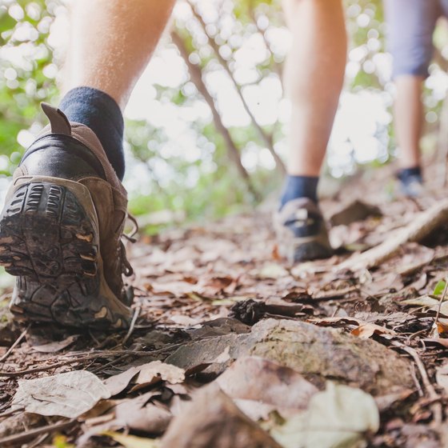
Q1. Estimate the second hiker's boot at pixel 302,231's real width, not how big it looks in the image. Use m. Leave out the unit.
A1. 0.111

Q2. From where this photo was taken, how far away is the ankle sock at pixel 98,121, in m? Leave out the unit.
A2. 0.882

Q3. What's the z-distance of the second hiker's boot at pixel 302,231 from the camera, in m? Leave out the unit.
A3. 1.192

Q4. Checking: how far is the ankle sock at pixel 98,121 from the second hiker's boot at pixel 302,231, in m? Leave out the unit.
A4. 0.458

